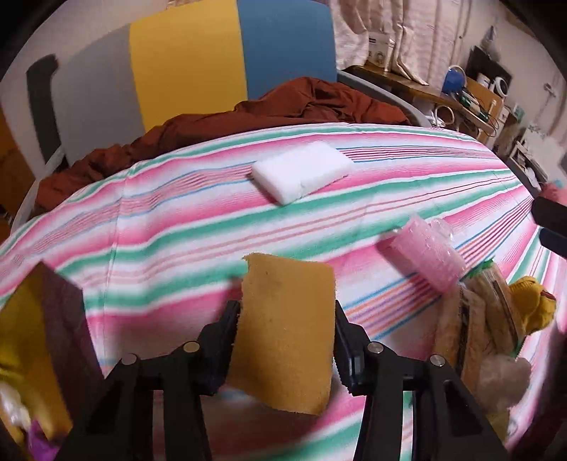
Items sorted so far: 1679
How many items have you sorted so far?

1679 items

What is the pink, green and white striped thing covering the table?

It is a striped tablecloth.

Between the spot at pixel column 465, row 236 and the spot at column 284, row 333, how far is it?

24.2 centimeters

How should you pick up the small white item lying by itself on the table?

Close your fingers gently across its narrower sides and lift it straight up.

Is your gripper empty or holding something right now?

Holding something

